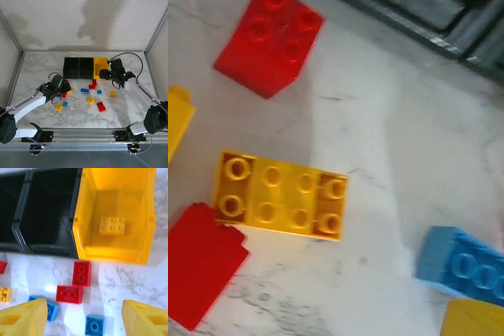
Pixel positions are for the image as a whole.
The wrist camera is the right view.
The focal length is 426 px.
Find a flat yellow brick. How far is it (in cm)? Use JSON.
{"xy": [280, 195], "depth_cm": 18.9}
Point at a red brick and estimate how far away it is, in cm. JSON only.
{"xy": [189, 264], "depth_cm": 16.3}
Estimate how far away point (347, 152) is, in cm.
22.6
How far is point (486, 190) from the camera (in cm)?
25.9
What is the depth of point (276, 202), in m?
0.189
